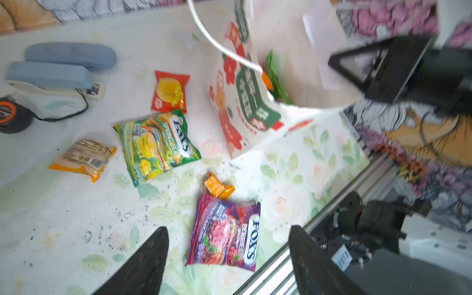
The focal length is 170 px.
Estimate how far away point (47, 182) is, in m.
0.320
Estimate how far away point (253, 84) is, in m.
0.215
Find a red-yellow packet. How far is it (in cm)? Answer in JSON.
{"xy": [169, 93], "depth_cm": 41.0}
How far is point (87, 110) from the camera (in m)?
0.372
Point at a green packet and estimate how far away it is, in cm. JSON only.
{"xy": [158, 146], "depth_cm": 35.9}
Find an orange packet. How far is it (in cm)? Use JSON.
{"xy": [220, 191], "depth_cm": 38.3}
